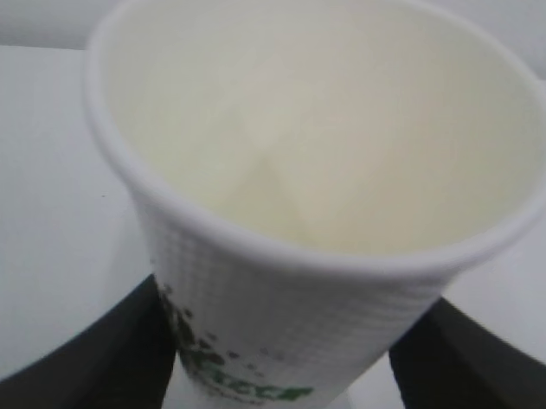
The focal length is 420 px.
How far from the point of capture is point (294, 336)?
71mm

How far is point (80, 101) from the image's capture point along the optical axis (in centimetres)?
26.3

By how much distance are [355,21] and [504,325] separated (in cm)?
14.1

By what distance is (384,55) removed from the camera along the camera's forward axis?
0.108 m

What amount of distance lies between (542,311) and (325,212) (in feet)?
0.379

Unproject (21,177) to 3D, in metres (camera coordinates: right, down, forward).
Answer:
(-0.124, -0.013, 0.212)

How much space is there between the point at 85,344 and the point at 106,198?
137 mm

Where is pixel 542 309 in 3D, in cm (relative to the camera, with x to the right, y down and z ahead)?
(11.6, 4.5, 18.6)

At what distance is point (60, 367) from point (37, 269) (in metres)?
0.118

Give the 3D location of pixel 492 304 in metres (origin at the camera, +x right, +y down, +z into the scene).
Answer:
(0.094, 0.043, 0.185)

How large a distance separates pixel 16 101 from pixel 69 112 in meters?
0.034

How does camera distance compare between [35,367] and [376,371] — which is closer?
[35,367]

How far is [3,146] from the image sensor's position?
22.7 cm

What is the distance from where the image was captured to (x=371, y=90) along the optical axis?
11.5 cm

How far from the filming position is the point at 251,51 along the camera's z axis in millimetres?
115

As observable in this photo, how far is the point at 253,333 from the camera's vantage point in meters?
0.072

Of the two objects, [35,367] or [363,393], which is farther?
[363,393]

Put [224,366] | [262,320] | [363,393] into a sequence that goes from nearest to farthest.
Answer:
[262,320] < [224,366] < [363,393]

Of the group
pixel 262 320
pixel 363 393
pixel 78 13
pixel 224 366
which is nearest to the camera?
pixel 262 320

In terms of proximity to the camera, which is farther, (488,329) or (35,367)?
(488,329)

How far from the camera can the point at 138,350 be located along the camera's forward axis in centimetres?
9.1

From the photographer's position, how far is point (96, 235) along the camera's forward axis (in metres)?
0.191

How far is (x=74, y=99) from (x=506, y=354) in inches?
10.41
